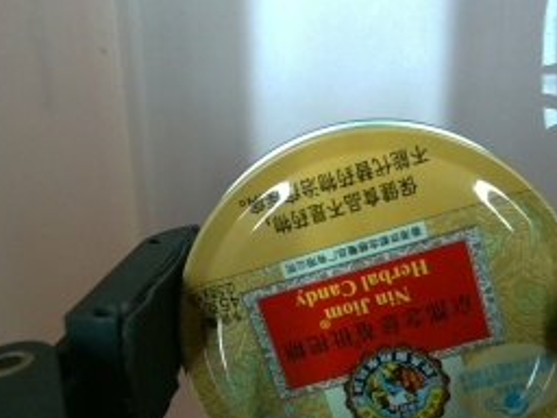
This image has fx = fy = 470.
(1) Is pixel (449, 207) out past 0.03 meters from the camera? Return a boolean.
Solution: true
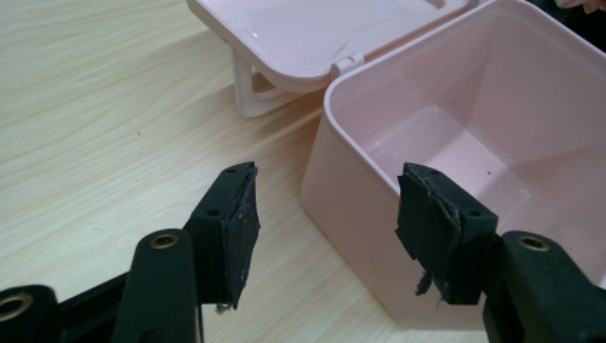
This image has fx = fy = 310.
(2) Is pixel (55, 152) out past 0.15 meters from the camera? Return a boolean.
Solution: true
